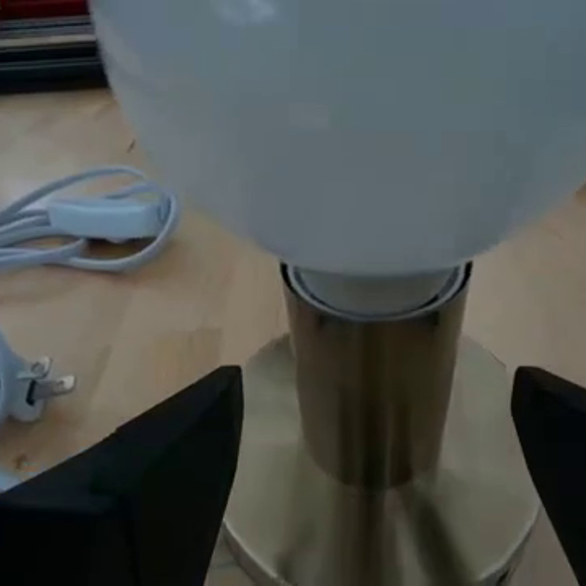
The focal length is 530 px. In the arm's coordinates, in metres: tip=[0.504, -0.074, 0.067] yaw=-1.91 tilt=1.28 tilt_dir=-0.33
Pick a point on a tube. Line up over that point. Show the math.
Tube: pixel (373, 407)
Spot straight below the gripper: (376, 390)
Error right in the picture ~ -0.001 m
Error up in the picture ~ -0.001 m
Picture right, in the arm's axes = (cos(yaw), sin(yaw)) = (cos(-1.91), sin(-1.91)) = (-0.333, -0.943)
Picture up, in the arm's axes = (-sin(yaw), cos(yaw)) = (0.943, -0.333)
Move = error right * picture right + error up * picture up = -0.001 * (-0.333, -0.943) + (-0.001) * (0.943, -0.333) = (-0.001, 0.001) m
Goal = tip + move = (0.504, -0.074) + (-0.001, 0.001) = (0.503, -0.073) m
Distance to move = sqrt((-0.001)**2 + 0.001**2) = 0.001 m
Lined up before the move (within 0.02 m)? 0.001 < 0.02, so yes
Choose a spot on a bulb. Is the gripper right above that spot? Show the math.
Bulb: pixel (389, 131)
Spot straight below the gripper: (376, 390)
Error right in the picture ~ -0.002 m
Error up in the picture ~ -0.020 m (measured parallel to the ground, though from here the point appears above the landing spot)
Picture right, in the arm's axes = (cos(yaw), sin(yaw)) = (cos(-1.91), sin(-1.91)) = (-0.333, -0.943)
Picture up, in the arm's axes = (-sin(yaw), cos(yaw)) = (0.943, -0.333)
Move = error right * picture right + error up * picture up = -0.002 * (-0.333, -0.943) + (-0.020) * (0.943, -0.333) = (-0.018, 0.009) m
Goal = tip + move = (0.504, -0.074) + (-0.018, 0.009) = (0.486, -0.065) m
Distance to move = sqrt((-0.018)**2 + 0.009**2) = 0.02012 m
Lined up (within 0.02 m)? 0.02012 >= 0.02, so no
